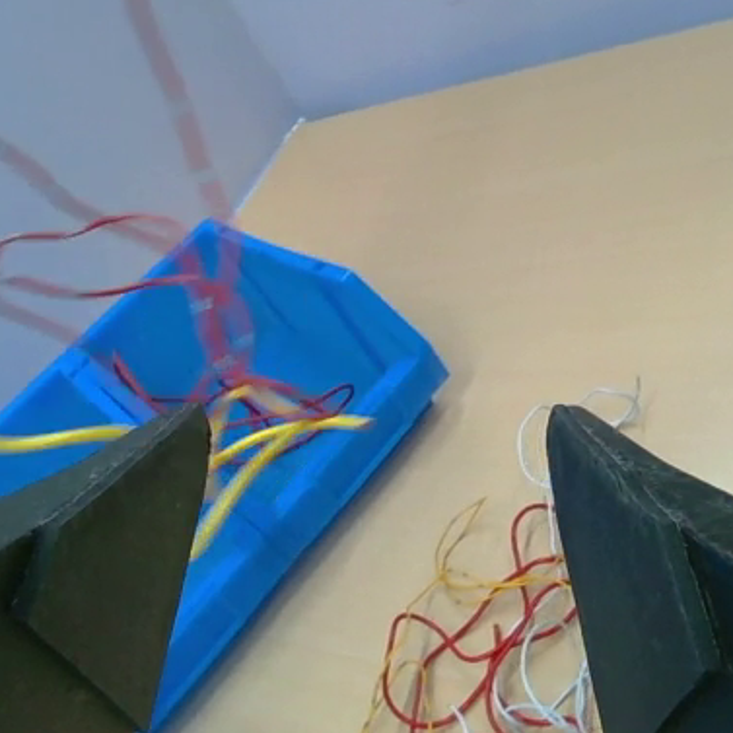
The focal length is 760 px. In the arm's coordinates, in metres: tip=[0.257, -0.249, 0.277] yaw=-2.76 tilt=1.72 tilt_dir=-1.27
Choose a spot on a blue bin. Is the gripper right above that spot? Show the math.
Blue bin: pixel (325, 333)
Going straight down, the gripper lands: below the picture
Gap right in the picture ≈ -0.166 m
Gap up in the picture ≈ 0.332 m
Picture right, in the arm's axes = (cos(yaw), sin(yaw)) = (cos(-2.76), sin(-2.76)) = (-0.928, -0.372)
Picture up, in the arm's axes = (-sin(yaw), cos(yaw)) = (0.372, -0.928)
Move = gap right * picture right + gap up * picture up = -0.166 * (-0.928, -0.372) + 0.332 * (0.372, -0.928) = (0.278, -0.246) m
Target = tip + move = (0.257, -0.249) + (0.278, -0.246) = (0.535, -0.495) m
Distance to move = sqrt(0.278^2 + (-0.246)^2) = 0.371 m
Lined up (within 0.02 m)? 0.371 >= 0.02, so no
